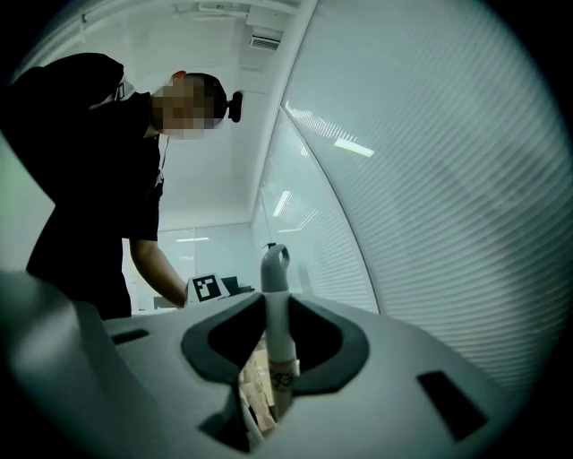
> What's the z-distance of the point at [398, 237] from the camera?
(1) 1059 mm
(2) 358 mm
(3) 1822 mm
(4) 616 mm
(2) 358 mm
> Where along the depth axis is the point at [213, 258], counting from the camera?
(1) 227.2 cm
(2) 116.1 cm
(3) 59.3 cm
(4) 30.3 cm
(1) 227.2 cm
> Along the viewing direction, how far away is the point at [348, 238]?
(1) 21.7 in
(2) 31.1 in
(1) 21.7 in
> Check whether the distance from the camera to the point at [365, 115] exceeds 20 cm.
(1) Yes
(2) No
(1) Yes
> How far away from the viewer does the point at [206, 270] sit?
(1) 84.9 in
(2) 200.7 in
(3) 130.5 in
(1) 84.9 in
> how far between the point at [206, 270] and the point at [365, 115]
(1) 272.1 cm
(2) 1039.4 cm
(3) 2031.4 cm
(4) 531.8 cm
(1) 272.1 cm
